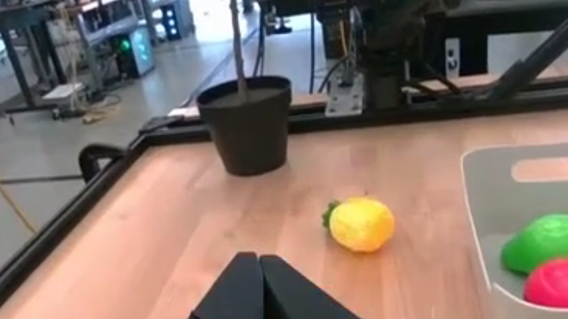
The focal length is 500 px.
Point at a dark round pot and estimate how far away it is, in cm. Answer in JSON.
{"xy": [246, 121], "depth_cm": 58.5}
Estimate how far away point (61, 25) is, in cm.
447.8
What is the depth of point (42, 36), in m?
4.53
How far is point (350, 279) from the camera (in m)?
0.41
